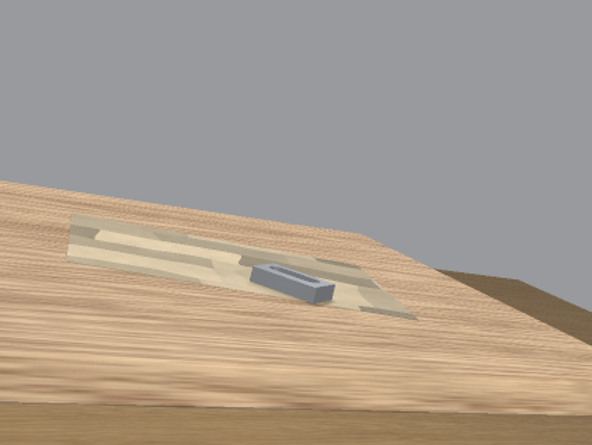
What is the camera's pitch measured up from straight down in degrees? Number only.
82
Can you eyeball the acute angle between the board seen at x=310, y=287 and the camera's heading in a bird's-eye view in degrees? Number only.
62
